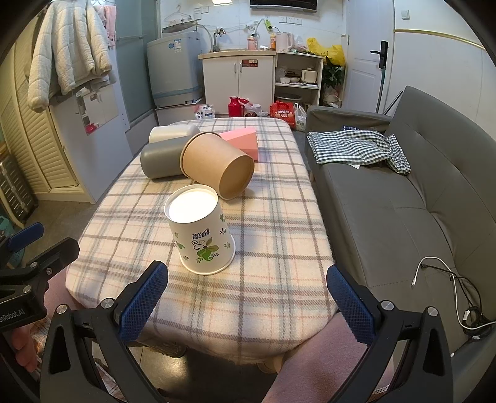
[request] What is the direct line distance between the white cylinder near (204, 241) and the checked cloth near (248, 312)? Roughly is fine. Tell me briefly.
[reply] ~86 mm
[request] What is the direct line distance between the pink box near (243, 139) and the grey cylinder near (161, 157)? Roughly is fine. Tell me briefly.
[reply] ~152 mm
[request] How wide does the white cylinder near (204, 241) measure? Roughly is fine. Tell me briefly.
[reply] Something like 55 mm.
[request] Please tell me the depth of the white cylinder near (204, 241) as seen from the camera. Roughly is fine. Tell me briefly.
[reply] It's 175 mm away.
